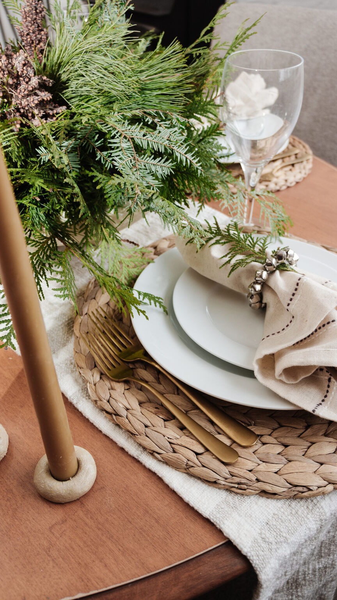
- Judge whether the cedar sprig seen at [240, 245] lies more than 1000 mm away from the camera.
[A] No
[B] Yes
- A
- Distance of the jingle bell napkin ring seen at [265, 274] relative to the wine glass seen at [259, 108]?
[A] 248 mm
[B] 126 mm
[C] 64 mm
- A
- How much farther than the gold fork seen at [195, 398] is the wine glass seen at [259, 108] from the camera?
[A] 110 mm
[B] 187 mm
- B
- For this image, determine the depth of the jingle bell napkin ring.
[A] 557 mm
[B] 116 mm
[C] 1221 mm
[D] 254 mm
- A
- Would you say the point at [294, 474] sits under 200 mm away from the camera?
[A] No
[B] Yes
- A
- I need to know: is the point at [199, 440] nearer the camera than the point at [96, 19] is?
[A] Yes
[B] No
- A
- Could you work out the distance between the gold fork seen at [195, 398] and the cedar sprig seen at [240, 245]?
[A] 72 mm
[B] 157 mm
[C] 744 mm
[D] 342 mm
- B
- What is the distance between the camera and the point at [200, 272]?
[A] 1310 mm
[B] 280 mm
[C] 606 mm
- C
